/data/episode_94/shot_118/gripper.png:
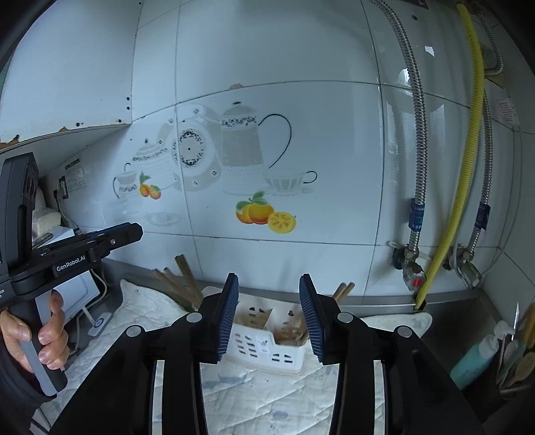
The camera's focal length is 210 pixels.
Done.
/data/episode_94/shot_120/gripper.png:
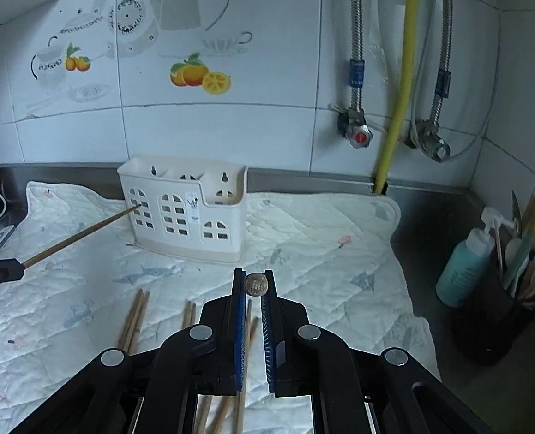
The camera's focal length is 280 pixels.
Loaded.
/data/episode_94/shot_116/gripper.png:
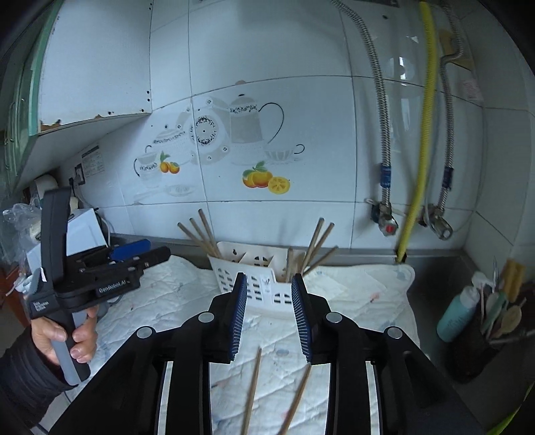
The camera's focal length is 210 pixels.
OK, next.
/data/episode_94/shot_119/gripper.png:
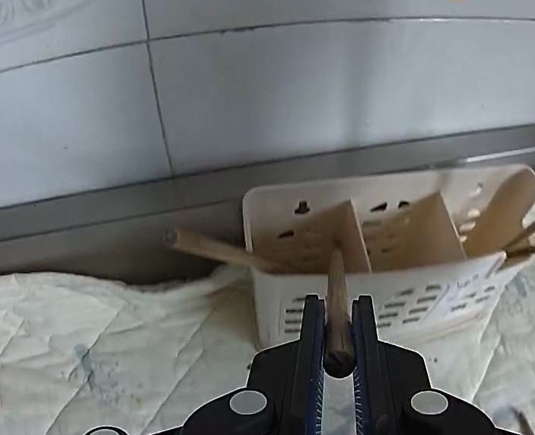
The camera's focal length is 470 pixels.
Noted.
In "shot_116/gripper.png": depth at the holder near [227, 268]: 39.8 cm
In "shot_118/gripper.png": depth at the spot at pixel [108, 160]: 37.1 cm
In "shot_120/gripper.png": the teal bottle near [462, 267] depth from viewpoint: 34.2 cm
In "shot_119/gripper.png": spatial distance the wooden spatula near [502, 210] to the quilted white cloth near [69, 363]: 35.7 cm
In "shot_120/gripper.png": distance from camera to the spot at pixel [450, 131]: 40.6 cm
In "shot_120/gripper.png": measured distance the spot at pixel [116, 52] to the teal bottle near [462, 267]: 64.4 cm
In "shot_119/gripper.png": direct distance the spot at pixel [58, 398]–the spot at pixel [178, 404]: 10.0 cm
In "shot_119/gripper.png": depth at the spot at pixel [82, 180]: 30.1 cm
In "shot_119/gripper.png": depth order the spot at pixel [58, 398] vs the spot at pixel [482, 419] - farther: the spot at pixel [58, 398]
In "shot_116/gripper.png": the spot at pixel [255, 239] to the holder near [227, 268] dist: 11.5 cm
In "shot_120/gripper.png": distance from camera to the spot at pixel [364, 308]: 36.6 cm
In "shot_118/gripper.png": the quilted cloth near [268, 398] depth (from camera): 26.6 cm
